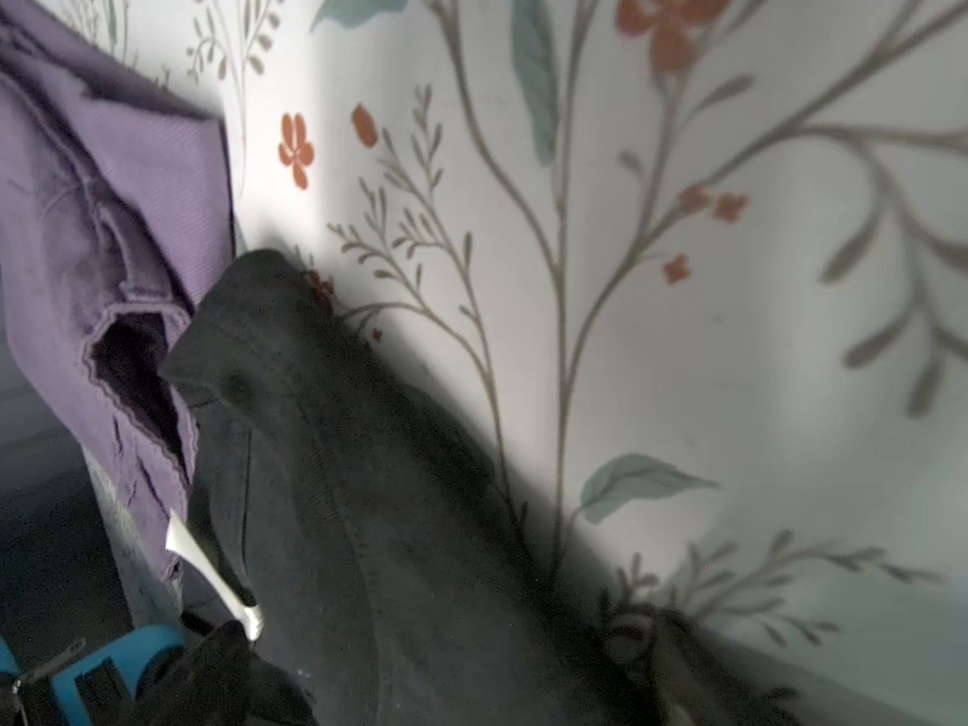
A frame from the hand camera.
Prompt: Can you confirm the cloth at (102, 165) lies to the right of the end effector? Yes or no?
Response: No

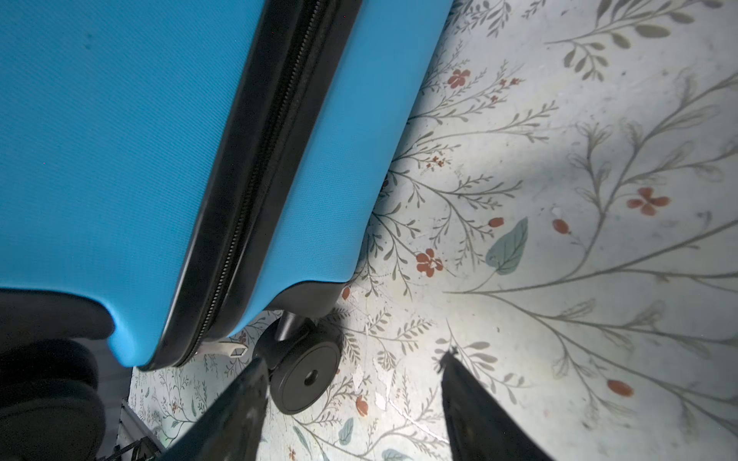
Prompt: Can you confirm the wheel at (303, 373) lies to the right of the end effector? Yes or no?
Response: No

